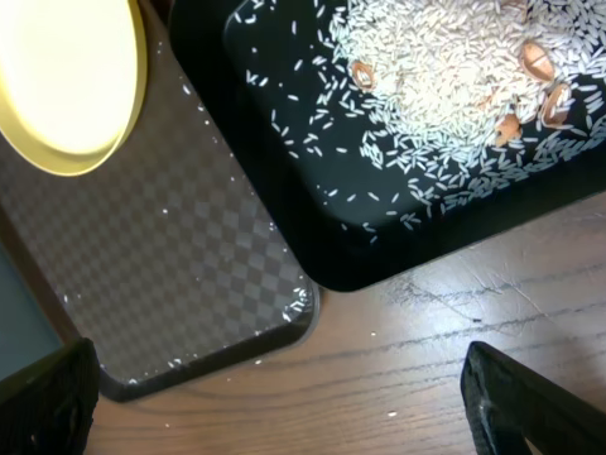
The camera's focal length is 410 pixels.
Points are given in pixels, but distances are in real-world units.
straight-line distance the point at column 499, row 334 to the point at column 66, row 310: 38.8 cm.
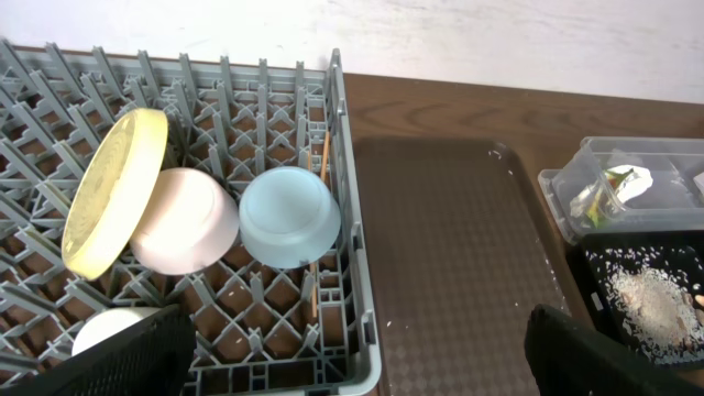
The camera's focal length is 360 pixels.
straight-line distance the point at column 351, row 193 to the point at column 57, row 64: 43.2 cm.
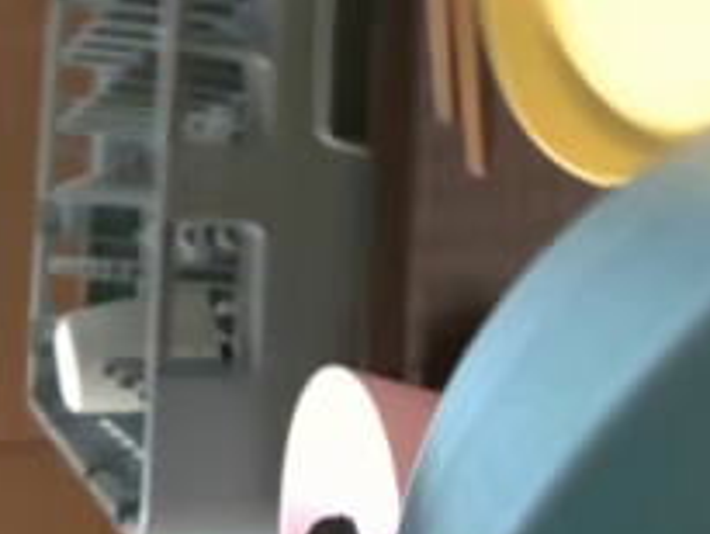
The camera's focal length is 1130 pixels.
straight-line distance the point at column 313, row 192 to the point at column 167, row 397: 10.2 cm.
